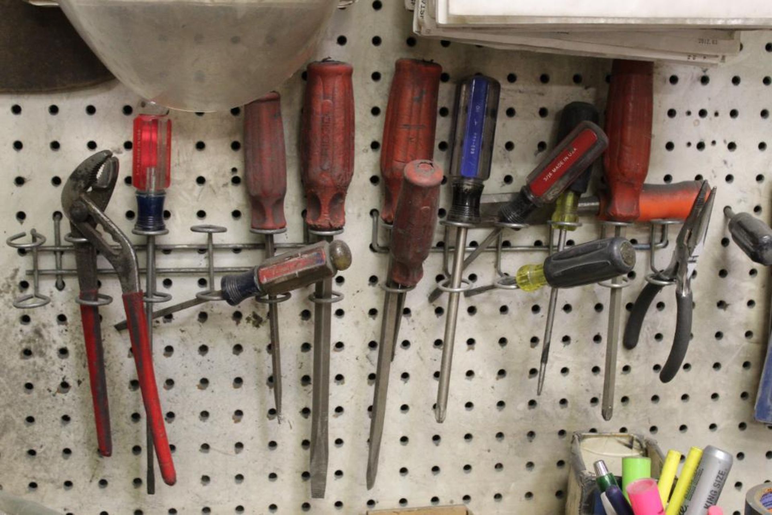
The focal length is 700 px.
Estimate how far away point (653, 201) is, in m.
0.786
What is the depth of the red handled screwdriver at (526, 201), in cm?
71.4
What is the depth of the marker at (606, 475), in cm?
74.9
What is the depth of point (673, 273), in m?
0.750
